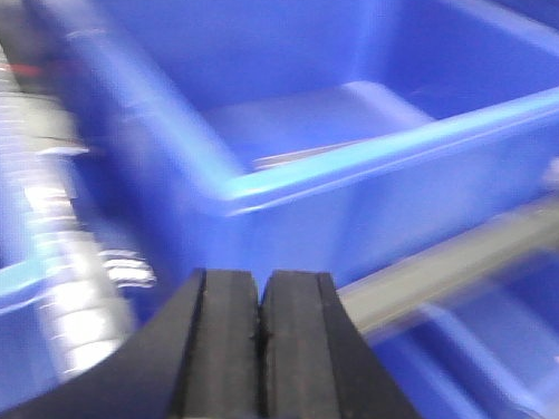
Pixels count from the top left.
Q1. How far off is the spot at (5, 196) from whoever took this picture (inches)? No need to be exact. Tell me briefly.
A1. 13 inches from the camera.

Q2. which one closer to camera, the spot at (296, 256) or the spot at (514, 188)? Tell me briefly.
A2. The spot at (296, 256).

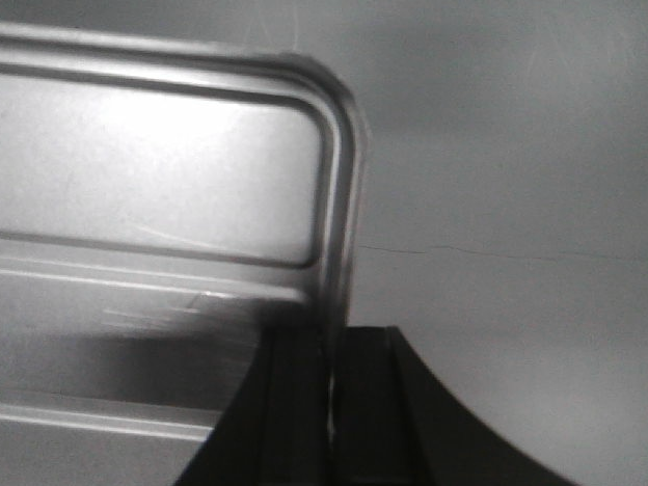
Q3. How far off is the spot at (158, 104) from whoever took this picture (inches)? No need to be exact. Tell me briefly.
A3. 4 inches from the camera.

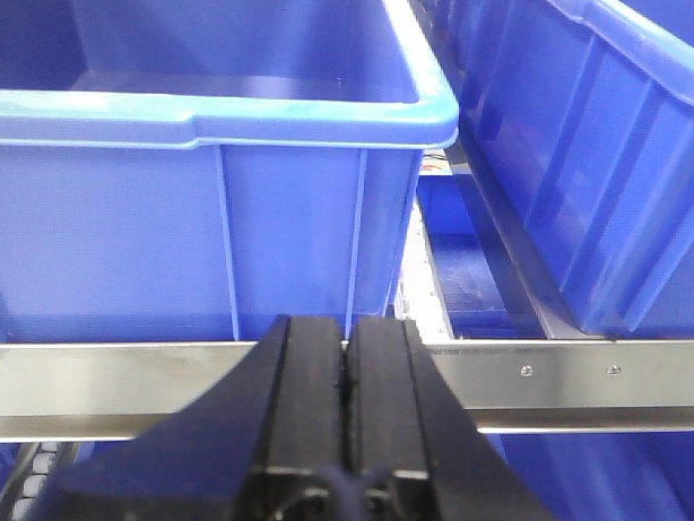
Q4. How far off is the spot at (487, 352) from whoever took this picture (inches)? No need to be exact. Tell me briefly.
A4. 14 inches from the camera.

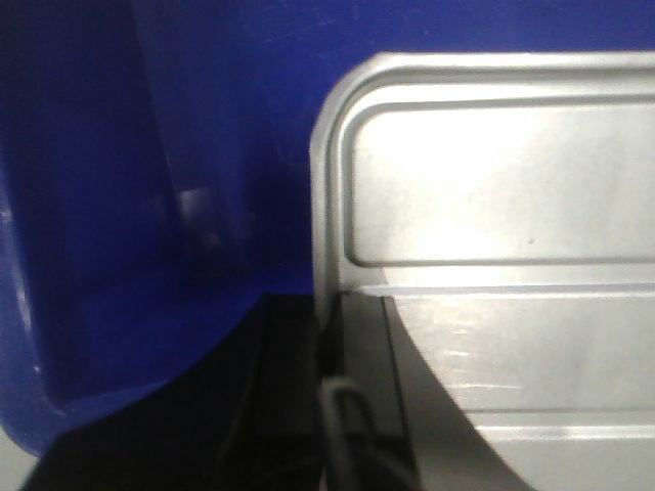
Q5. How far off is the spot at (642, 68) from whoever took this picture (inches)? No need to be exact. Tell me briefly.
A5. 4 inches from the camera.

